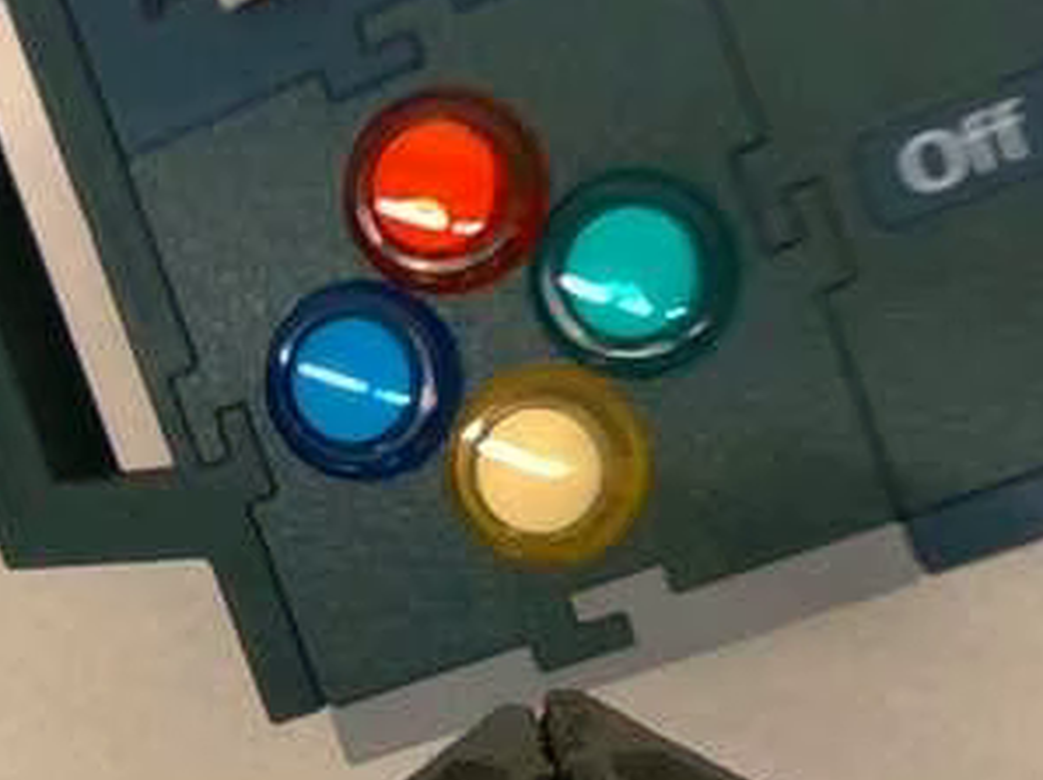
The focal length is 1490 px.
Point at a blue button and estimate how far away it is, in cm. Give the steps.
Pixel: (358, 383)
Opposite edges: (331, 472), (393, 287)
Apparent span = √((393 - 331)² + (472 - 287)²) = 195 px
Actual span ≈ 3.2 cm
Depth = focal length × actual span / apparent span = 1490 × 3.2 / 195 = 24.5 cm
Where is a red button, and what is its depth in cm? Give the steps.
Pixel: (442, 183)
Opposite edges: (344, 192), (547, 192)
Apparent span = 547 - 344 = 203 px
Actual span ≈ 3.2 cm
Depth = focal length × actual span / apparent span = 1490 × 3.2 / 203 = 23.5 cm
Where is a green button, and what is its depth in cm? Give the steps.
Pixel: (635, 271)
Opposite edges: (533, 276), (733, 276)
Apparent span = 733 - 533 = 200 px
Actual span ≈ 3.1 cm
Depth = focal length × actual span / apparent span = 1490 × 3.1 / 200 = 23.1 cm
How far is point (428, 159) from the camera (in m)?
0.232
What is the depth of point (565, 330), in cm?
23.3
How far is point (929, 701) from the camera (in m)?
0.314
